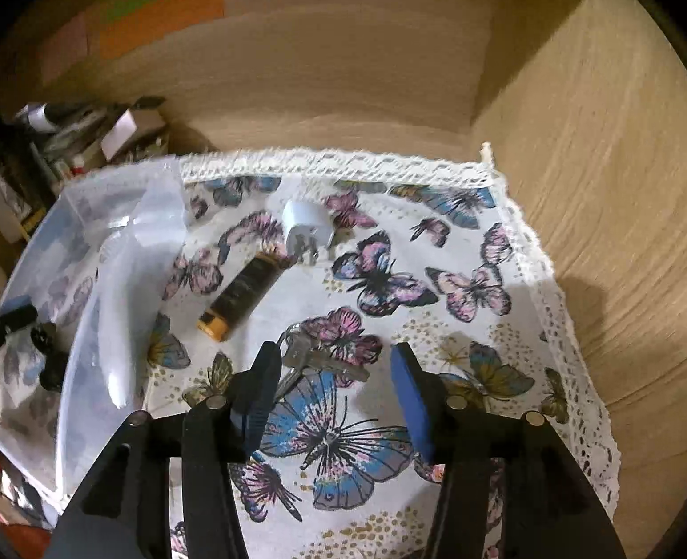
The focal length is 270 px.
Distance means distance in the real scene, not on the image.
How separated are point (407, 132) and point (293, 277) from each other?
0.258 meters

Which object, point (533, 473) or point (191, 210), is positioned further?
point (191, 210)

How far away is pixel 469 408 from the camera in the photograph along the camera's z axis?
0.071 m

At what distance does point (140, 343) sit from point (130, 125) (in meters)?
0.272

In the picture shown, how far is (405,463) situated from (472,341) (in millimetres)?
97

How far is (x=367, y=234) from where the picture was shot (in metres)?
0.237

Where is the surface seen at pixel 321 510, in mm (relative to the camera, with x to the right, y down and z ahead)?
(-11, 127, 111)

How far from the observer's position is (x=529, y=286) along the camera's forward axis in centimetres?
19.9

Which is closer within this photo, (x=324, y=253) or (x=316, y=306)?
(x=316, y=306)

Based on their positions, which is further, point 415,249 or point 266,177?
point 266,177

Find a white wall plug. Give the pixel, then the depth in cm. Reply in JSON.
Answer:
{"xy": [306, 228], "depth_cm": 20.1}

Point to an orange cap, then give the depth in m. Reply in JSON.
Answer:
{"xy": [214, 326], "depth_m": 0.169}

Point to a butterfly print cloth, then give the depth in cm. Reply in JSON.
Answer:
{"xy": [431, 273], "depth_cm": 21.5}

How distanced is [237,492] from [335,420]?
0.246ft

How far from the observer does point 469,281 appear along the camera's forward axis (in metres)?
0.211

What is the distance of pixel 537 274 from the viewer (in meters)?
0.188

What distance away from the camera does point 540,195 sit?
0.184 meters

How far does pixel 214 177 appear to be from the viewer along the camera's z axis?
0.273m

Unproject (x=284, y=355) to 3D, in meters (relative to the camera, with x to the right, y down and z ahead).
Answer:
(-0.038, 0.049, 0.170)

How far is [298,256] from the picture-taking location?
0.721 ft
